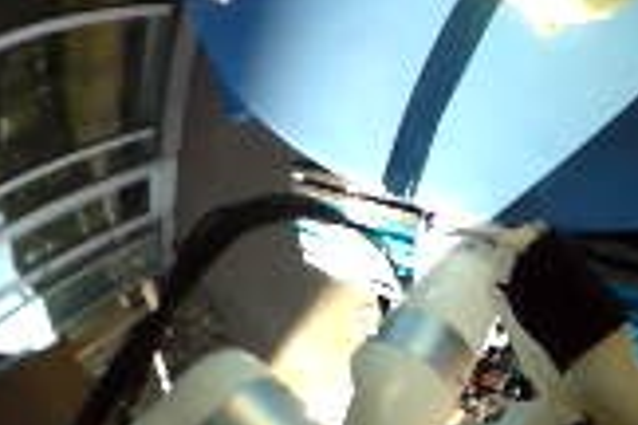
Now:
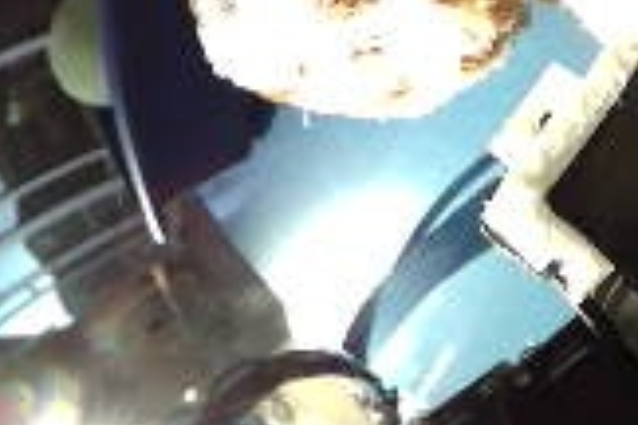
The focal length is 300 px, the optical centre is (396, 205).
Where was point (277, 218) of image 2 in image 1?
[312, 36]
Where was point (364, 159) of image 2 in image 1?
out of view
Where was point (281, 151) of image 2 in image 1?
out of view
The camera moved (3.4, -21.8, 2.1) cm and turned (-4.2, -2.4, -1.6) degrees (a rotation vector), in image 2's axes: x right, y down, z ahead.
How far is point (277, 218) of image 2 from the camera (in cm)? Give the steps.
In image 1: (312, 36)
Lens distortion: too large to triangulate
Estimated depth ≈ 25.9 cm
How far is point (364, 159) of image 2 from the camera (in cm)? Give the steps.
In image 1: out of view, so can't triangulate
Estimated depth ≈ 16.6 cm
